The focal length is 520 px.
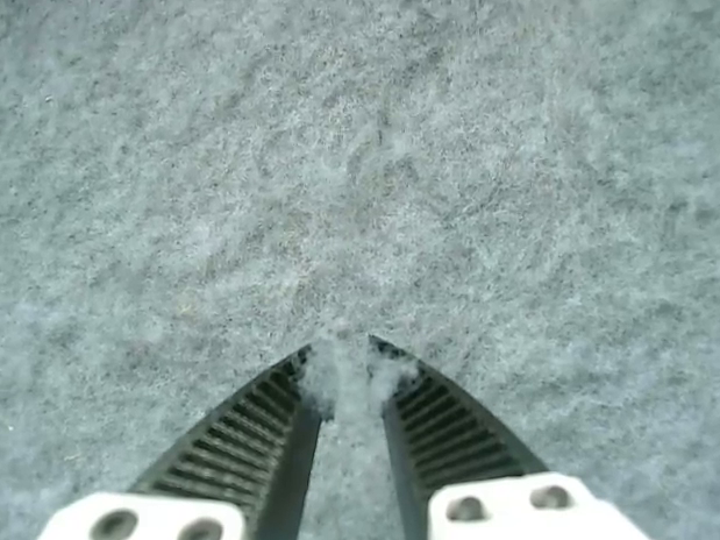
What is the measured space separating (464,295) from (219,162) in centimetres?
9.5

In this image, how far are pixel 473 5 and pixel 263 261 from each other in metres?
0.11

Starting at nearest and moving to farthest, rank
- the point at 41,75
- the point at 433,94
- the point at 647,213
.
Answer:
the point at 647,213
the point at 433,94
the point at 41,75

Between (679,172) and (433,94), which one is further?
(433,94)

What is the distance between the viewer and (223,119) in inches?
7.30

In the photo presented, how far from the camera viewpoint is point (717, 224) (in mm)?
143

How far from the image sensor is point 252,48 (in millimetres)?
190

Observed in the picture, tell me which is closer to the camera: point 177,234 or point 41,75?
point 177,234

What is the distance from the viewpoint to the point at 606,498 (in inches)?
5.24

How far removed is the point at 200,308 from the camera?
6.66 inches

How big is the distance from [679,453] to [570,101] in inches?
4.04

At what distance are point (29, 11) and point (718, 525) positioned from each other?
298mm

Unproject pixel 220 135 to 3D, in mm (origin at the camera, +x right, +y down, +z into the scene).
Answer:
(-49, -47, 184)

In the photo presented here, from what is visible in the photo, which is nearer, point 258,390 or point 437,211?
point 258,390

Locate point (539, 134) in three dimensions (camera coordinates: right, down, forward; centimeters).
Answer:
(5.5, -4.1, 16.0)

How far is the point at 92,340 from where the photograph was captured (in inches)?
6.89

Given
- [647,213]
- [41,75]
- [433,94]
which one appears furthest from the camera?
[41,75]

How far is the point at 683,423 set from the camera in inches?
5.26

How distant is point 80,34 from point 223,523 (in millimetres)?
210

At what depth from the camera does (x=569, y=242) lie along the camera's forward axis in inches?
5.92

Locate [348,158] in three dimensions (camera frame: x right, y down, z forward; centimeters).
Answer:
(-0.4, -3.6, 17.1)

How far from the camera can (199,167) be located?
0.18 m

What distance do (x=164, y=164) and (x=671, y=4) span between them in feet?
0.57
